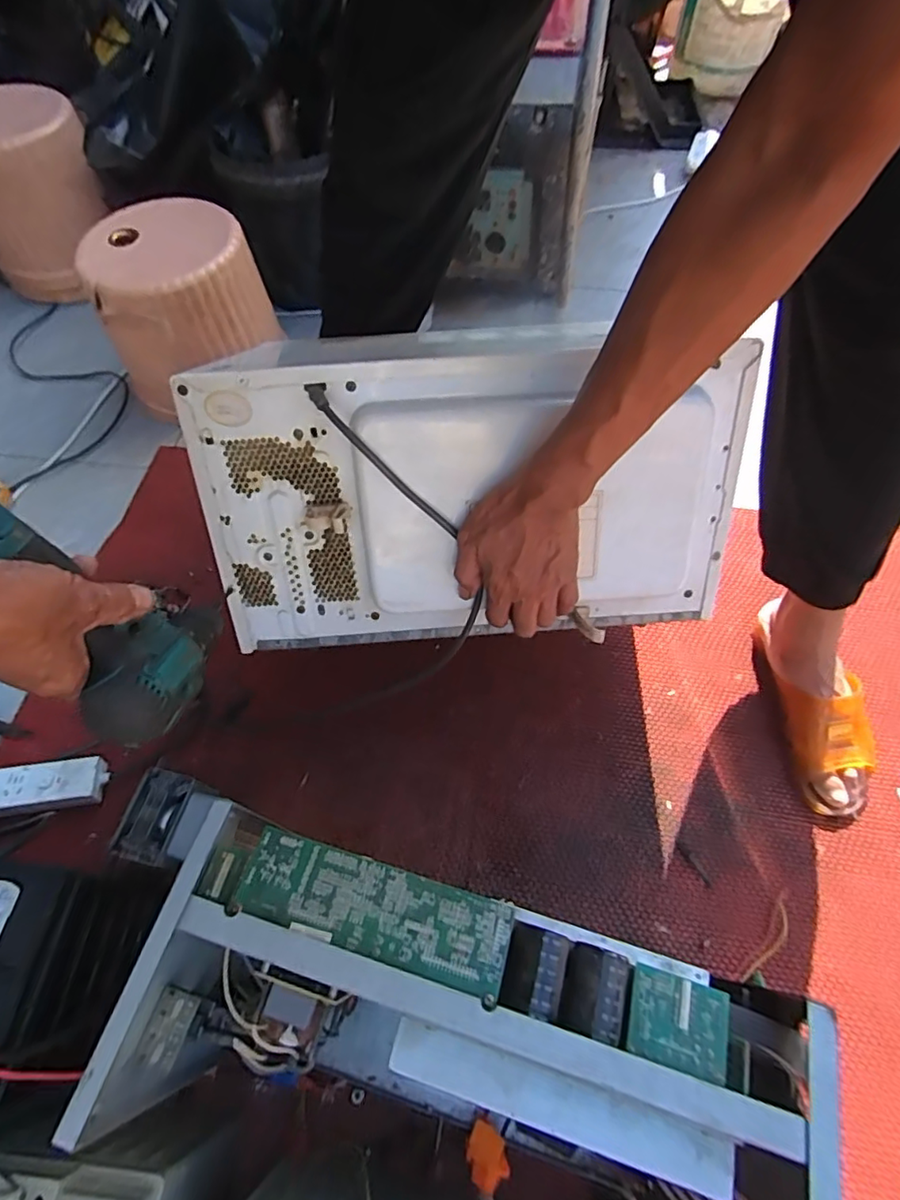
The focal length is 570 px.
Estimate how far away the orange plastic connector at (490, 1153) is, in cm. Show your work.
Opposite edges: (478, 1118), (493, 1199)
Physical size ≈ 7.7 cm
Size in the image = √((493 - 478)² + (1199 - 1118)²) = 82 px
Distance = focal length × physical size / size in the image = 570 × 7.7 / 82 = 53.5 cm
